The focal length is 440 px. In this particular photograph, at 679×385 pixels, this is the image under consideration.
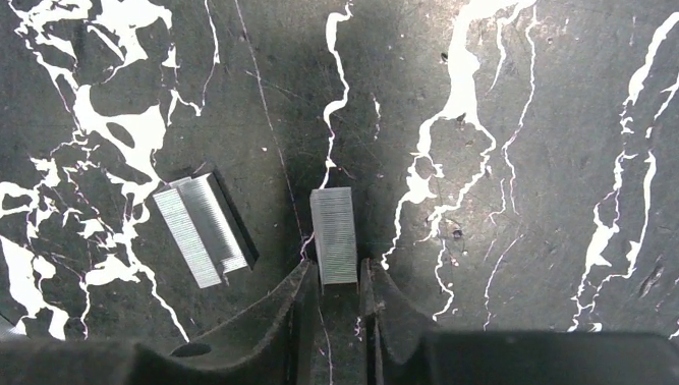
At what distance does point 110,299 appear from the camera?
0.525ft

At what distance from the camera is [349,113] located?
0.134 m

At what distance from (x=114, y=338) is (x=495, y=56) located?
0.164 m

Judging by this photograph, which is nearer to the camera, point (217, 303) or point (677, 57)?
point (677, 57)

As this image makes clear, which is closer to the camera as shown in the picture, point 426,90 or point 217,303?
point 426,90

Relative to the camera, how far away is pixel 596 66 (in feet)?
0.413

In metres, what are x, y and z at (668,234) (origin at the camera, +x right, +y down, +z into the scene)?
(0.110, 0.014, 0.141)

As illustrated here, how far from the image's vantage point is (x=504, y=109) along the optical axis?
0.131 m

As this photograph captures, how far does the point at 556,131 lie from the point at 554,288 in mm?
56

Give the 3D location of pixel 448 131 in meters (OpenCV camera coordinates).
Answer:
(0.033, -0.018, 0.134)

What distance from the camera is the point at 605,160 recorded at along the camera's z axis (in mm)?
134

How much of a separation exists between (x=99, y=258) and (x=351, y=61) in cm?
10.9

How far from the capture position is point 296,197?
144 millimetres

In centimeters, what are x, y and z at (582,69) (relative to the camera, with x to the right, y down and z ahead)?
(7.1, -3.6, 12.6)

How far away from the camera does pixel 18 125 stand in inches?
5.54

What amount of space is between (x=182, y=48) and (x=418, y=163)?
7.7 centimetres

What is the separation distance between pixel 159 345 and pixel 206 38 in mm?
112

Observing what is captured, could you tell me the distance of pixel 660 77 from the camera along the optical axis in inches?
4.96

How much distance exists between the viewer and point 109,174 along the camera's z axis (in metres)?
0.144
